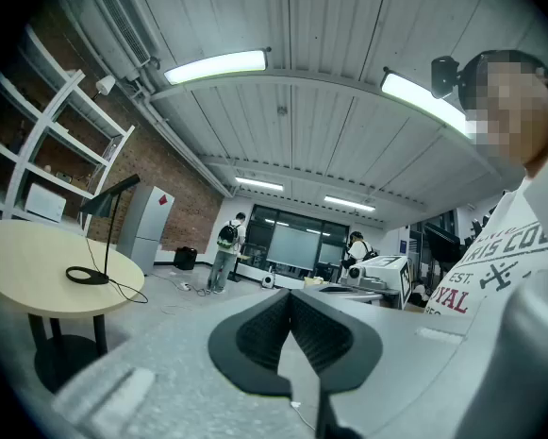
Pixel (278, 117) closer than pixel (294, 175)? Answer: Yes.
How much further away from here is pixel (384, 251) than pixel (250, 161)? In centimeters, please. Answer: 72
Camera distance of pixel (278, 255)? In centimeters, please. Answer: 449
